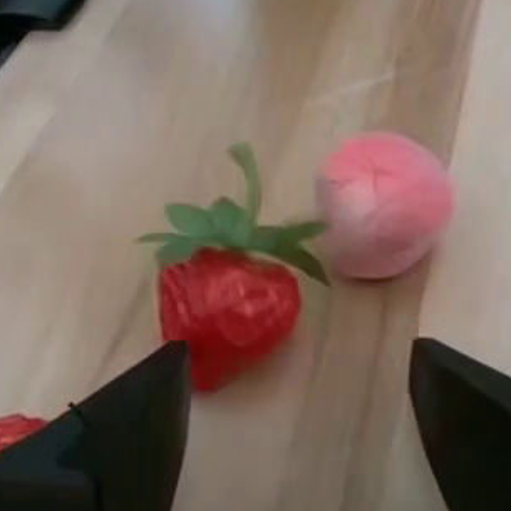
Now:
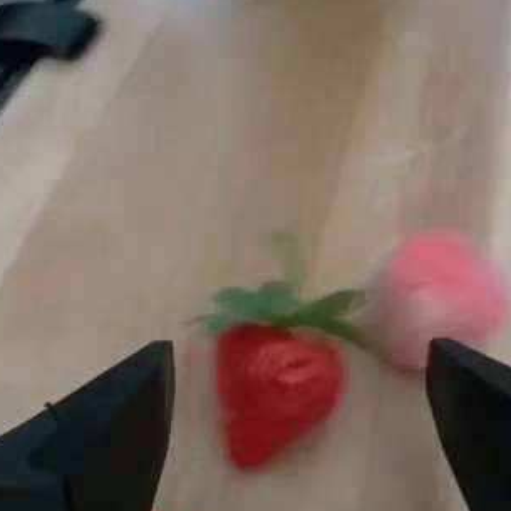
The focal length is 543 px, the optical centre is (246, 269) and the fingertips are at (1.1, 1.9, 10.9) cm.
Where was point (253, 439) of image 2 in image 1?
[208, 367]
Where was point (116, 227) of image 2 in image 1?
[85, 172]
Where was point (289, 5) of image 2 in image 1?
out of view
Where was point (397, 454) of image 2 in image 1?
[344, 376]
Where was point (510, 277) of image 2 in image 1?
[468, 187]
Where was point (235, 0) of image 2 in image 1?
out of view
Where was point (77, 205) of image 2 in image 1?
[52, 156]
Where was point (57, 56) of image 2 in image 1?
[46, 28]
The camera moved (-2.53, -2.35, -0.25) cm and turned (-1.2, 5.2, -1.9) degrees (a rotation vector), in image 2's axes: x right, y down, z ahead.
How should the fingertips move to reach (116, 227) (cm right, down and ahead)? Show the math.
Match in image 1: (85, 172)
Lens distortion: small
With the camera's turn undone = (85, 172) rotated by (1.2, -5.2, 1.9) degrees = (33, 151)
Shift in x = 33 - 116 = -83 px
Pixels from centre = 33 - 246 = -213 px
Depth = (focal length × move right - pixels from centre × move ahead) / shift = (543 × (-2.53) - (-213) × (-0.25)) / (-83) = (-1373.79 - 53.25) / (-83) = -1427.04 / (-83) = 17.2 cm
Right of the camera = (x - centre x) × depth / focal length = (116 - 246) × 17.2 / 543 = -4.1 cm
Down from the camera = (y - centre y) × depth / focal length = (227 - 269) × 17.2 / 543 = -1.3 cm
From the fingertips = (right, down, depth) - fingertips = (-4.1, -1.3, 17.2) - (1.1, 1.9, 10.9) = (-5.2, -3.2, 6.3) cm
Would closing now pinch that exact spot? no
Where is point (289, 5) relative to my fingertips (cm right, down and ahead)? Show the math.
Match in image 1: out of view, so can't triangulate
Depth ≈ 21.9 cm
Right of the camera = (x - centre x) × depth / focal length = (289 - 246) × 21.9 / 543 = 1.7 cm
Down from the camera = (y - centre y) × depth / focal length = (5 - 269) × 21.9 / 543 = -10.6 cm
From the fingertips = (right, down, depth) - fingertips = (1.7, -10.6, 21.9) - (1.1, 1.9, 10.9) = (0.6, -12.5, 11.0) cm
Would closing now pinch that exact spot? no
